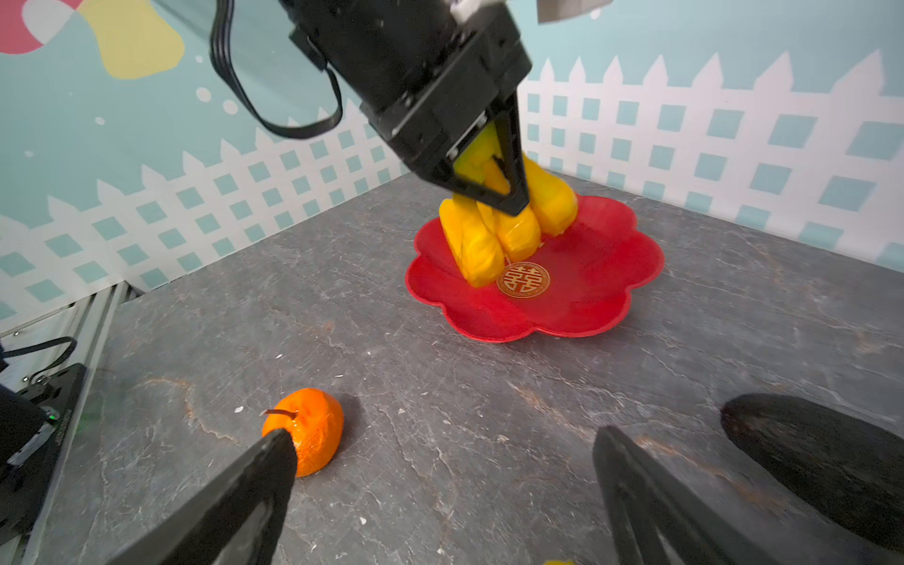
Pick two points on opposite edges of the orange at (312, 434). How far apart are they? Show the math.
Physical size ≈ 5.8 cm
Opposite edges: (283, 398), (332, 457)
Size in the image = sqrt((332 - 283)^2 + (457 - 398)^2) = 77 px
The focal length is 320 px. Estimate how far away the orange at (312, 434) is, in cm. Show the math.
Depth = focal length * physical size / size in the image = 320 * 5.8 / 77 = 24.1 cm
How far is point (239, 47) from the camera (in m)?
0.519
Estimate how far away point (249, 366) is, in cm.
35.0
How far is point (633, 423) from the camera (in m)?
0.236
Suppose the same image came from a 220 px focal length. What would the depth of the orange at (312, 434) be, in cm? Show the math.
Depth = focal length * physical size / size in the image = 220 * 5.8 / 77 = 16.6 cm
